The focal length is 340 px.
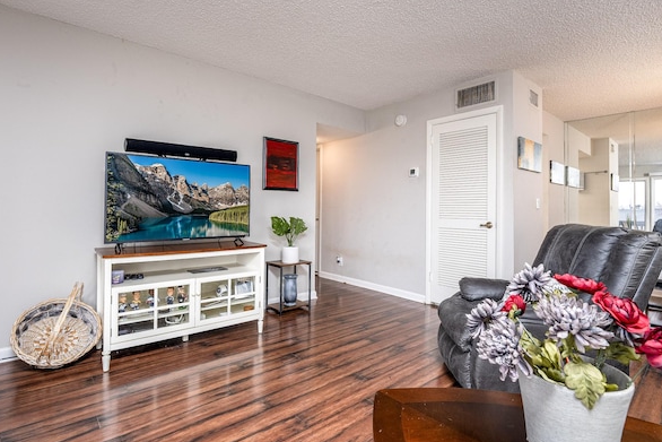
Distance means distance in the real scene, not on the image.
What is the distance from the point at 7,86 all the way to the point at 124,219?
1.20 metres

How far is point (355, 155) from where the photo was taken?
498 cm

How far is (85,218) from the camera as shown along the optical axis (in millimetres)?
2589

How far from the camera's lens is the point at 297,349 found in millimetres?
2634

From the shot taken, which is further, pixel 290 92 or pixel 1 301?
pixel 290 92

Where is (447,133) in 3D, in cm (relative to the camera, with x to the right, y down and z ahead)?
(132, -99, 386)

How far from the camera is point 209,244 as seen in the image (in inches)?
128

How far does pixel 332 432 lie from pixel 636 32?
3587mm

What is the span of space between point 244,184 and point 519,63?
9.39 ft

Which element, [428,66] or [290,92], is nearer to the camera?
[428,66]

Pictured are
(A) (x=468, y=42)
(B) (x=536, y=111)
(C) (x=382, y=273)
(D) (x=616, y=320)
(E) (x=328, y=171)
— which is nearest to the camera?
(D) (x=616, y=320)

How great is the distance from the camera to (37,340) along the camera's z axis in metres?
2.20

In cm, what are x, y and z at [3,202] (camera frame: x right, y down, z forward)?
(-231, -13, 228)

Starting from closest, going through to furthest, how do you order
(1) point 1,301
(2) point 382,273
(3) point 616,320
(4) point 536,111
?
(3) point 616,320 < (1) point 1,301 < (4) point 536,111 < (2) point 382,273

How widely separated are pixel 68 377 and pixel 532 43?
14.0 ft

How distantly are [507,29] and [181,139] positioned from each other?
2.89 m

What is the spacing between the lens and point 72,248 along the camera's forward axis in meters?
2.54

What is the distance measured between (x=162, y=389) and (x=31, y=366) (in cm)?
104

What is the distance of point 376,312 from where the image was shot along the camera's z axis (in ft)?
12.1

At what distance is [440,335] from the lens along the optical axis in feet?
8.18

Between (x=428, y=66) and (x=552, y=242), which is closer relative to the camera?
(x=552, y=242)

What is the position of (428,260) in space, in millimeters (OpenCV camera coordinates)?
(1165, 473, 4067)

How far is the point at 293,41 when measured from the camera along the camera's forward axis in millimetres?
2798
